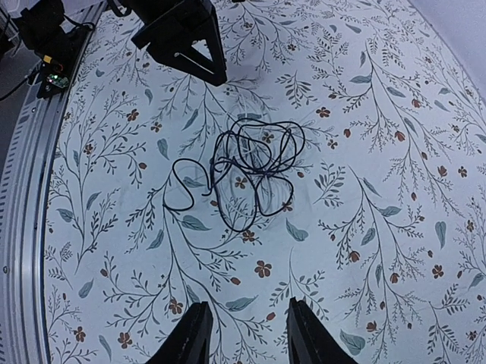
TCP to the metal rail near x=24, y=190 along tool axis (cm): 19.8
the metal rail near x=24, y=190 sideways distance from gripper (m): left: 0.331
